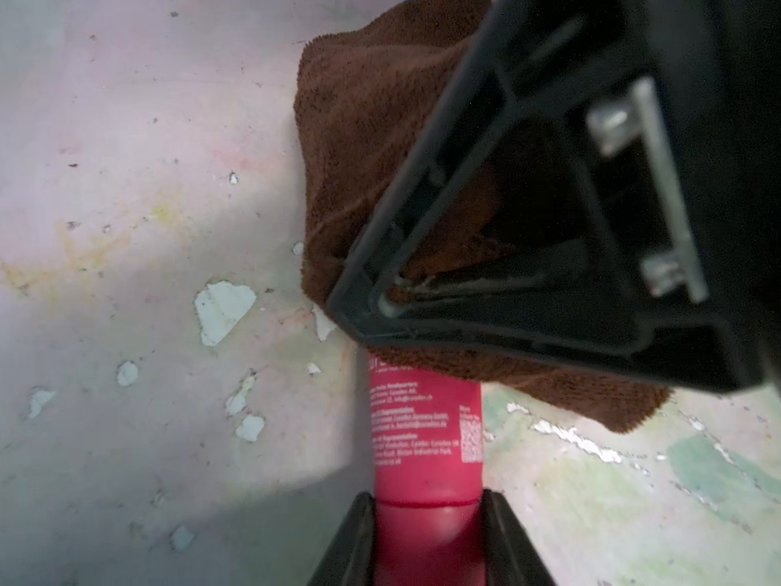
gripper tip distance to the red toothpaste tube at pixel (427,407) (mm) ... 25
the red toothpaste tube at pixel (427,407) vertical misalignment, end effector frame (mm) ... 24 up
